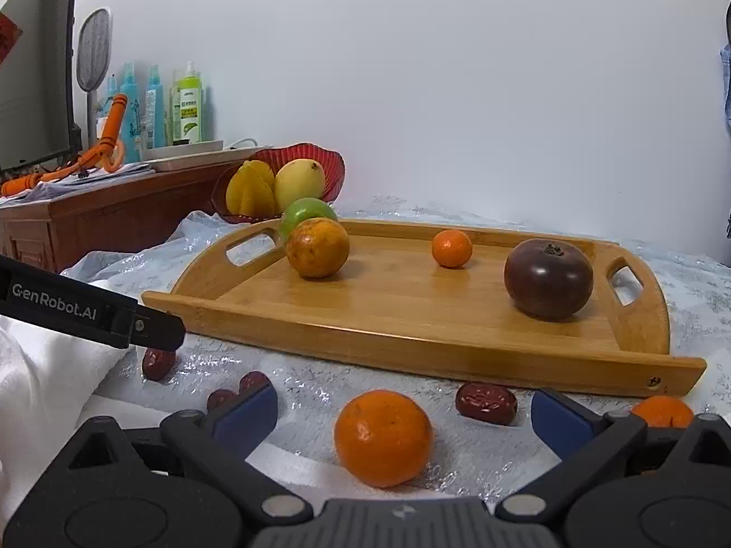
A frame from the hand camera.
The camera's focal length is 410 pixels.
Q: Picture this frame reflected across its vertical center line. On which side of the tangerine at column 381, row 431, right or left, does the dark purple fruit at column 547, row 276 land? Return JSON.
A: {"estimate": "left"}
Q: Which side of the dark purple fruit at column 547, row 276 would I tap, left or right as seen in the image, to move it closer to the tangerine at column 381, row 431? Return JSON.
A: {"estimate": "right"}
